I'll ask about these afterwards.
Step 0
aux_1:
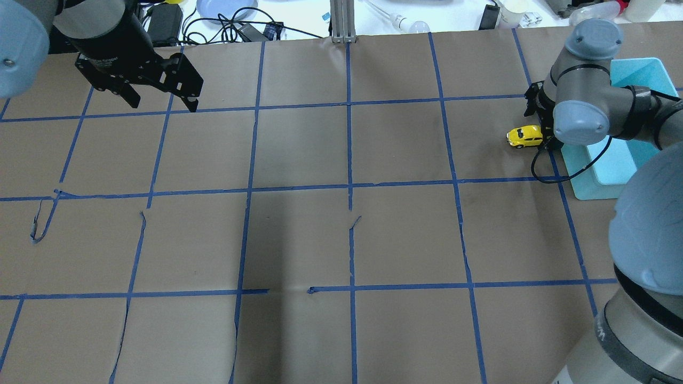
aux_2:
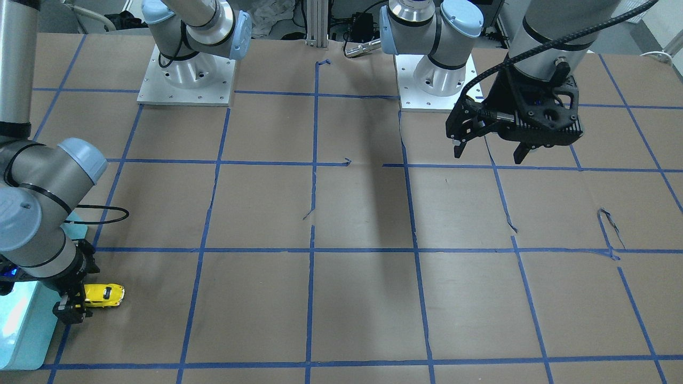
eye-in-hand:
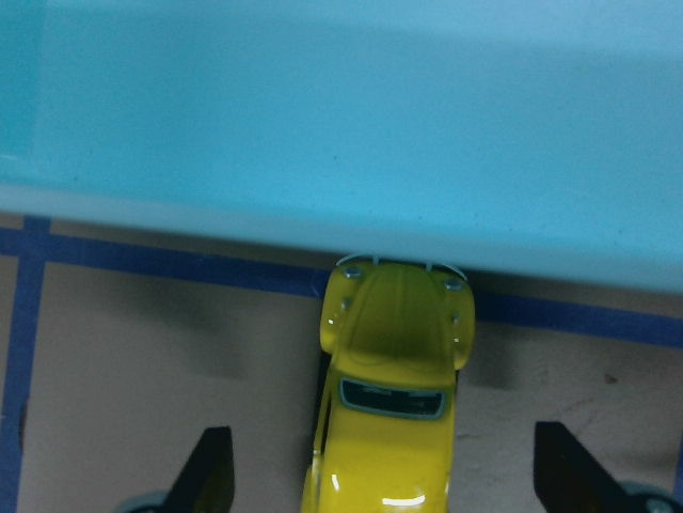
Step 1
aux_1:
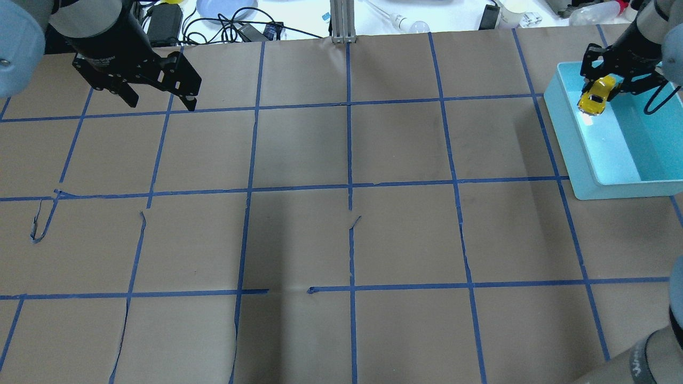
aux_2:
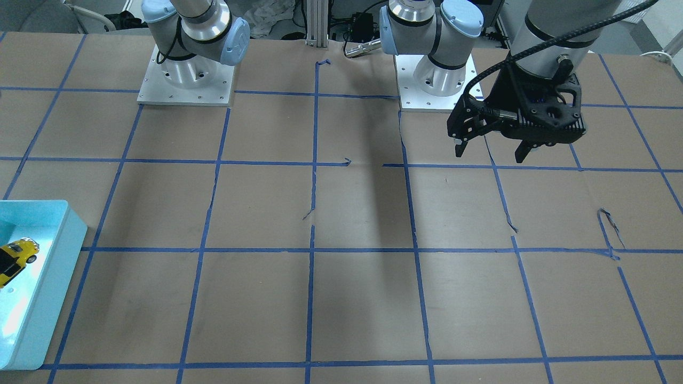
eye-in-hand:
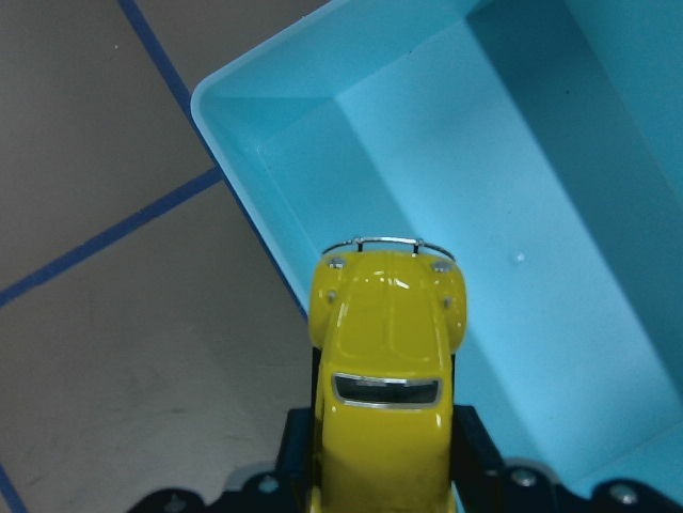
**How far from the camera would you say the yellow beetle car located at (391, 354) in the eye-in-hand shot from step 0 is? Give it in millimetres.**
144

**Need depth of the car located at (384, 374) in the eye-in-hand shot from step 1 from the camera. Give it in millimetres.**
135

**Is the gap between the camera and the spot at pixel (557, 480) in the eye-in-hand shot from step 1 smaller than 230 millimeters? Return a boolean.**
false

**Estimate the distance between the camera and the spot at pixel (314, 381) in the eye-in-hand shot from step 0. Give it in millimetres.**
174

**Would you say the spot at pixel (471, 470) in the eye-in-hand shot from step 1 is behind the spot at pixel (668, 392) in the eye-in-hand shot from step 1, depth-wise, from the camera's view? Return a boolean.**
false

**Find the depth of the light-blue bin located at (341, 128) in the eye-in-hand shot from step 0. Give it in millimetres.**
168

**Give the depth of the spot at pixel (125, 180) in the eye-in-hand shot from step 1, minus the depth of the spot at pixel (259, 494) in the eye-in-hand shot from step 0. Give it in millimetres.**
151

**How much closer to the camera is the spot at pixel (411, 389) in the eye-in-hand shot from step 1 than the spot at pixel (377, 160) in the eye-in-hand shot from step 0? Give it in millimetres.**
33

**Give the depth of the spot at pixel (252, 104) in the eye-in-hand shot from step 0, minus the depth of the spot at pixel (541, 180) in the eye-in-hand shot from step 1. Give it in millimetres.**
-150

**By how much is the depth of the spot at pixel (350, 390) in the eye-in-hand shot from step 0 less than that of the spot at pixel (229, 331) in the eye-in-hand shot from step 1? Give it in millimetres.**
189

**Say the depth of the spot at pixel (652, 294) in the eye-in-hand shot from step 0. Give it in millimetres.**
166

